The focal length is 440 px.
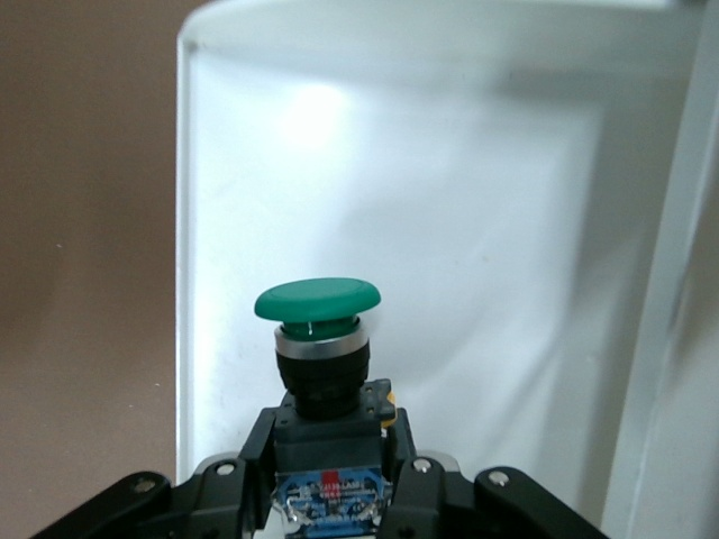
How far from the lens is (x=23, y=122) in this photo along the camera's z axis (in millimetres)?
264

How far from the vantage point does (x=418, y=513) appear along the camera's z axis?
8.9cm

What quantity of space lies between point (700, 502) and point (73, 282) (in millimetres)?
380

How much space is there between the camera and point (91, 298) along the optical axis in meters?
0.285

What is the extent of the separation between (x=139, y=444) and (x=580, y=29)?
0.361 meters

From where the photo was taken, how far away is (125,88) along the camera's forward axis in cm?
26.0

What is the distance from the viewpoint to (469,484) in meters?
0.114

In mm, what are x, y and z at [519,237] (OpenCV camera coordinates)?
(76, -16, 211)

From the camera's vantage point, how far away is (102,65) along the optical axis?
25.8 cm

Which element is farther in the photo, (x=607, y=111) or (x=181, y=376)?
(x=181, y=376)

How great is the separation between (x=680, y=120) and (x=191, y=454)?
29.0 cm

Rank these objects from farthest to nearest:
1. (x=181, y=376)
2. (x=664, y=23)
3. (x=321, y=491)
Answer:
(x=181, y=376)
(x=664, y=23)
(x=321, y=491)

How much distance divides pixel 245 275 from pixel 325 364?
0.106 metres

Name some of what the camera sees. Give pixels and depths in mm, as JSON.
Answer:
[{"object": "green button", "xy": [317, 301], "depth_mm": 127}]

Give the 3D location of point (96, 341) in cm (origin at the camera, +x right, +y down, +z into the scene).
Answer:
(-18.0, 4.8, 29.1)

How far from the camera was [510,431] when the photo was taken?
0.229 meters

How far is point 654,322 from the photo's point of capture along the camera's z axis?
0.685 ft

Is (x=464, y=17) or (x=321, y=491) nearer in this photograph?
(x=321, y=491)
